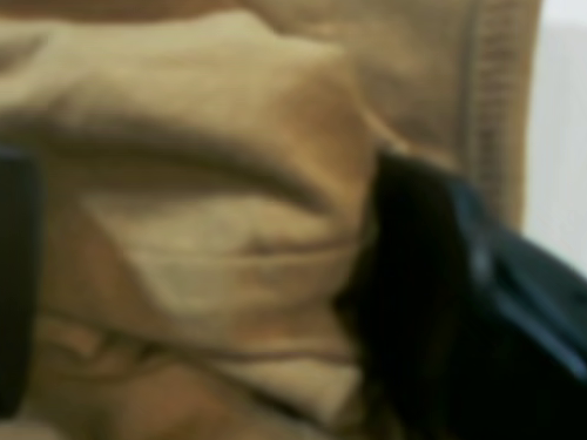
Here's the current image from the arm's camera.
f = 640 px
Query: Is the distance from the camera to the spot at pixel column 184, row 201 greater than the distance to the spot at pixel column 574, row 160? Reply YES or NO.
Result: NO
Query: For this image, is the spot at pixel column 303, row 252 less than 20 cm away from the camera? Reply YES or NO.
Result: YES
Query: How far would I have to move to get from the spot at pixel column 560, row 96 to the spot at pixel column 101, row 196 in a straight line? Use centimeters. Just the number.
Result: 8.9
Query: i need the depth for the spot at pixel column 560, row 96
Use centimeters. Just the number.
Result: 13.3
